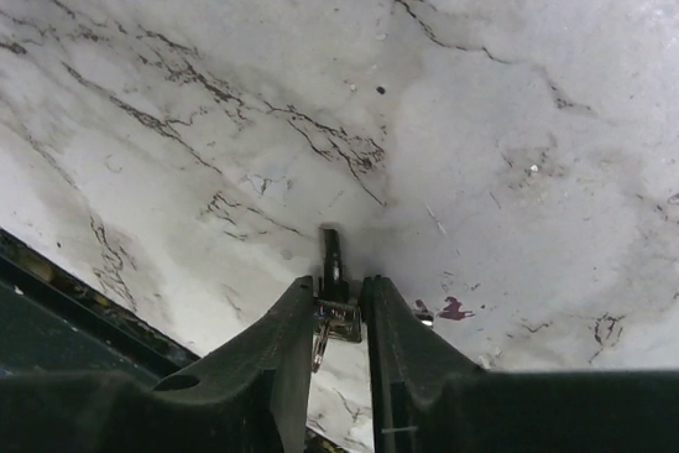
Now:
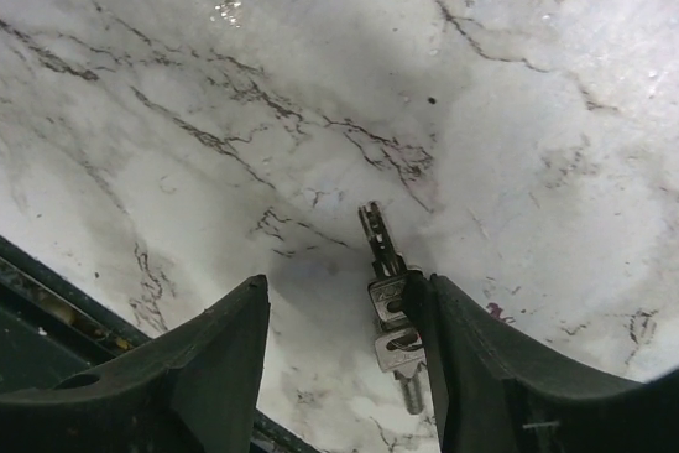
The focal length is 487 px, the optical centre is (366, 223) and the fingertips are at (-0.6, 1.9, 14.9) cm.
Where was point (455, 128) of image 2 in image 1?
[407, 120]
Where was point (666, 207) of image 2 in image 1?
[640, 215]
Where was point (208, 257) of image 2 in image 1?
[162, 235]
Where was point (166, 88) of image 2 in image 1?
[98, 65]
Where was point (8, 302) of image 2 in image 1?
out of view
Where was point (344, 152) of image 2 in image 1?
[290, 140]
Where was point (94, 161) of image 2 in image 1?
[38, 136]
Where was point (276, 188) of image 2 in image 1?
[223, 173]
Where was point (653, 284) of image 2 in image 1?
[622, 290]
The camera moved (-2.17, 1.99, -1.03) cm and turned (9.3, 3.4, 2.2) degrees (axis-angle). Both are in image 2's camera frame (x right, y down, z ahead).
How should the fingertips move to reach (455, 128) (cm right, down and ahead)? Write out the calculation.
Match in image 1: (407, 120)
Lens distortion: small
Without the rotation = (407, 120) rotated by (-9.3, -3.4, -2.2) degrees = (375, 200)
Disparity in x = 375 - 455 = -80 px
Pixels from centre = 375 - 366 = 9 px
Depth = (focal length * move right - pixels from centre * move ahead) / disparity = (487 * (-2.17) - 9 * (-1.03)) / (-80) = (-1056.79 - (-9.27)) / (-80) = -1047.52 / (-80) = 13.1 cm
Right of the camera = (x - centre x) * depth / focal length = (455 - 366) * 13.1 / 487 = 2.4 cm
Down from the camera = (y - centre y) * depth / focal length = (128 - 223) * 13.1 / 487 = -2.6 cm
From the fingertips = (right, down, depth) - fingertips = (2.4, -2.6, 13.1) - (-0.6, 1.9, 14.9) = (3.0, -4.5, -1.8) cm
Between the fingers? no
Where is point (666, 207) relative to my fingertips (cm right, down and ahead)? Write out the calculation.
Match in image 1: (640, 215)
Lens distortion: small
Without the rotation = (640, 215) rotated by (-9.3, -3.4, -2.2) degrees = (606, 284)
Disparity in y = 284 - 207 = 77 px
Pixels from centre = 284 - 223 = 61 px
Depth = (focal length * move down - pixels from centre * move ahead) / disparity = (487 * 1.99 - 61 * (-1.03)) / 77 = (969.13 - (-62.83)) / 77 = 1031.96 / 77 = 13.4 cm
Right of the camera: about 8.4 cm
Down from the camera: about -0.5 cm
From the fingertips = (right, down, depth) - fingertips = (8.4, -0.5, 13.4) - (-0.6, 1.9, 14.9) = (9.0, -2.4, -1.5) cm
Between the fingers? no
